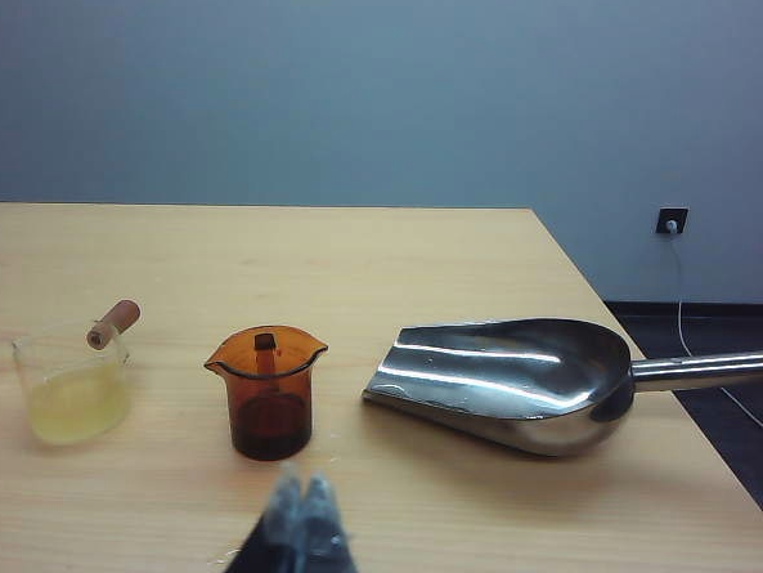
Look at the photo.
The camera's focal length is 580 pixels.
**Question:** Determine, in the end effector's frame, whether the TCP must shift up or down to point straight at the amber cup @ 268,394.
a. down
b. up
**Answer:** a. down

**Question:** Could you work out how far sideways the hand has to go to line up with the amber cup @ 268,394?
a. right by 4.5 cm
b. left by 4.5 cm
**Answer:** b. left by 4.5 cm

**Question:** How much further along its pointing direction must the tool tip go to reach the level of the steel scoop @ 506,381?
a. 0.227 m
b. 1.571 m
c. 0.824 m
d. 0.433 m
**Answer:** a. 0.227 m

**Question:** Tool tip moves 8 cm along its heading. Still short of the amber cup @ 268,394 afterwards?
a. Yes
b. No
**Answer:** a. Yes

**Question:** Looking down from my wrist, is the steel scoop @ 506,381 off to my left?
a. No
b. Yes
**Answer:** a. No

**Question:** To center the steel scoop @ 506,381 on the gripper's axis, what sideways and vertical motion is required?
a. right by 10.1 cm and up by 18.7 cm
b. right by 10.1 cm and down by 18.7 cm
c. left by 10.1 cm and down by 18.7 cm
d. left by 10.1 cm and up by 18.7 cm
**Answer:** b. right by 10.1 cm and down by 18.7 cm

